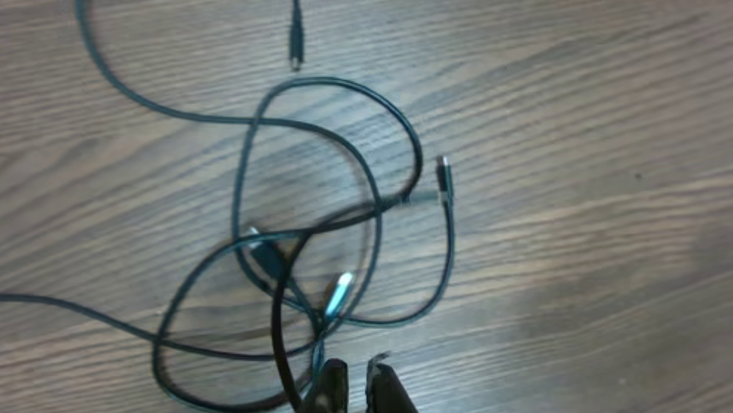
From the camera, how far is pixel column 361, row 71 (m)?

approximately 0.338 m

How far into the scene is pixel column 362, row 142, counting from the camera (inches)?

approximately 13.3 in

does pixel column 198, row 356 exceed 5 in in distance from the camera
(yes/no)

yes

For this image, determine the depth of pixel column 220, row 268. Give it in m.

approximately 0.328 m

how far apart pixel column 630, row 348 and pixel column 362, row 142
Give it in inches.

approximately 10.2 in

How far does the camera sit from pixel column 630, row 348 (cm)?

approximately 36.5 cm

